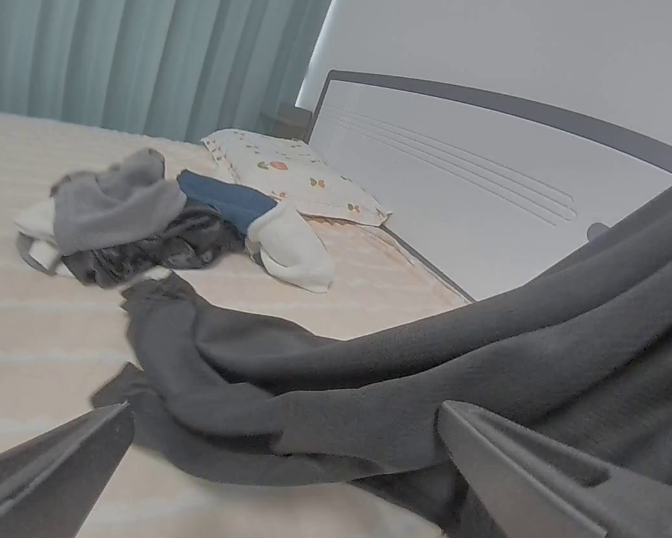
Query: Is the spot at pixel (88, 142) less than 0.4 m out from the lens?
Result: no
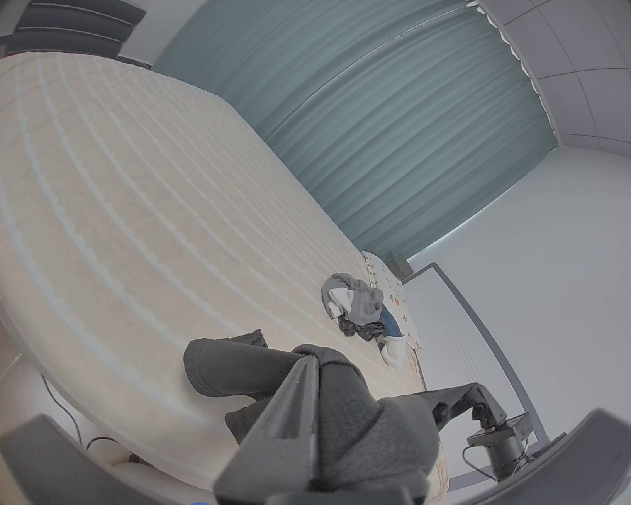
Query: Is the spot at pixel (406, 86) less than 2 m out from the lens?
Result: yes
